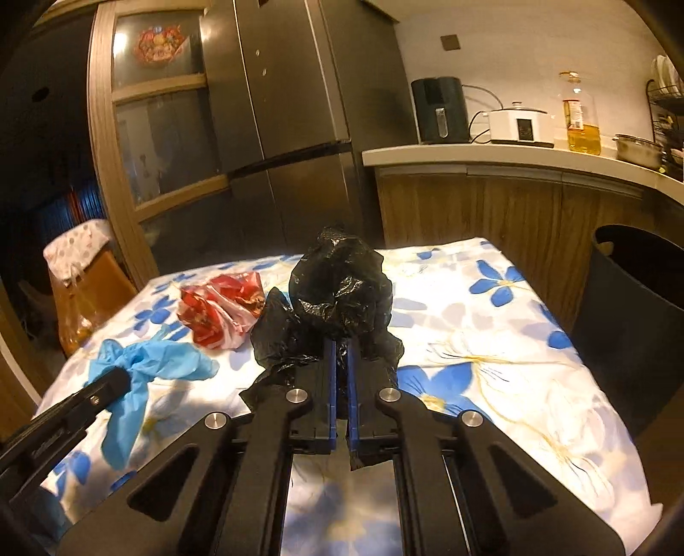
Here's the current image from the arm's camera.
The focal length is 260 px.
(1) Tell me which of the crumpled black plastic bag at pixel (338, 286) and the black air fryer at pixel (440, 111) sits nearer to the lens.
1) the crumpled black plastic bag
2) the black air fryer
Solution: 1
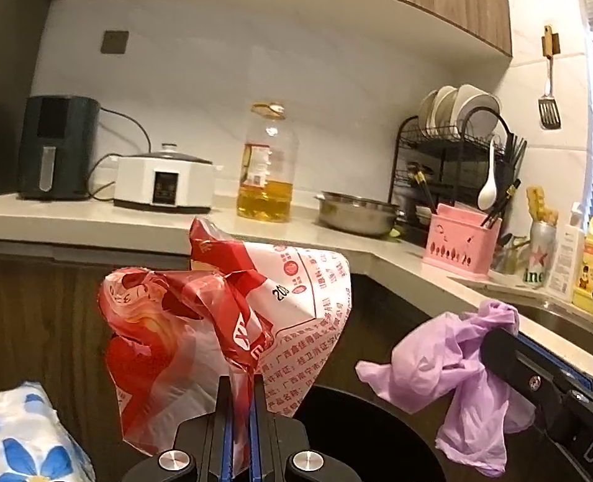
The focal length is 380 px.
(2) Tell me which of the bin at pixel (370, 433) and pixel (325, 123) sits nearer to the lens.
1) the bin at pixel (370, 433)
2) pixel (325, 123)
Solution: 1
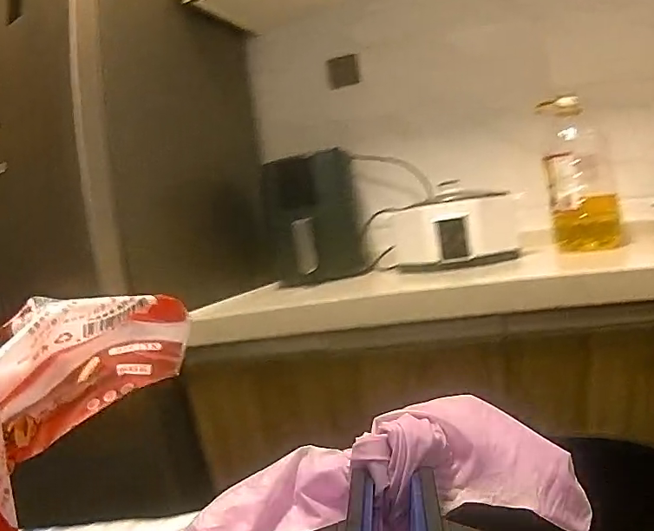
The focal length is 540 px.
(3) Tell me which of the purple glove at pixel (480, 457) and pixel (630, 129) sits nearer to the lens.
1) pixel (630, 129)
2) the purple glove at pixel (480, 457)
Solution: 2
